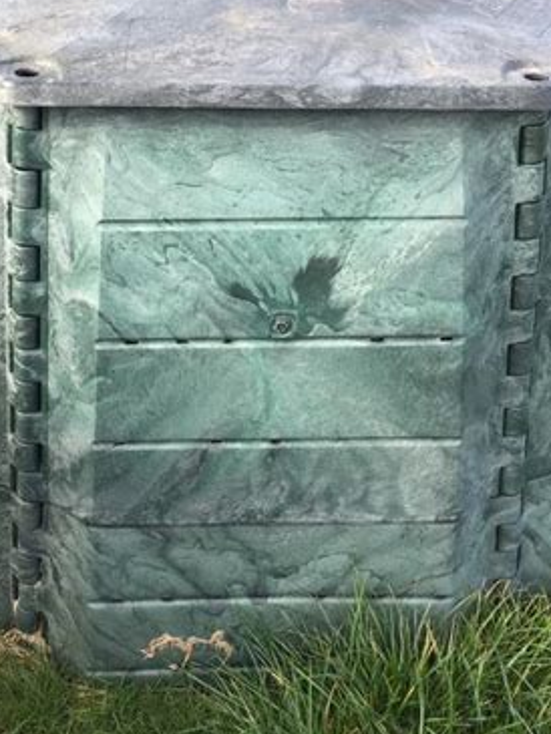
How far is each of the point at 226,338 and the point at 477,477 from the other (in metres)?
0.43

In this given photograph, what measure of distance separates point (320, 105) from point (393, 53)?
0.15 meters

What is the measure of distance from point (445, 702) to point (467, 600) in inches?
7.9

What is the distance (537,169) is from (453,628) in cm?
66

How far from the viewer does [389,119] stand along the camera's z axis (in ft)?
7.49

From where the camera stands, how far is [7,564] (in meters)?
2.62

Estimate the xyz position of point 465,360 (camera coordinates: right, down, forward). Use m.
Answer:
(0.25, -0.01, 2.41)

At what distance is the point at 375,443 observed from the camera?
7.99 ft

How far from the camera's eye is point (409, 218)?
232 cm

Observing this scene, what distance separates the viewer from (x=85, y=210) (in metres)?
2.30

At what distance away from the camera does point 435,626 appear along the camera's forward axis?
2568 mm

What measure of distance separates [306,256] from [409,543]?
0.46m

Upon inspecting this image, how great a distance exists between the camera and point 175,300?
7.63ft

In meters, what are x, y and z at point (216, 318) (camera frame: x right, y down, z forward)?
(-0.08, -0.06, 2.34)

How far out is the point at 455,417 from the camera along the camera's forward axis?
2.44 meters

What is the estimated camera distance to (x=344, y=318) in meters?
2.36

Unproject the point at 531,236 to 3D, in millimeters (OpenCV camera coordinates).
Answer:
(342, -174, 2398)

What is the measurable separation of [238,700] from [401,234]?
2.19 feet
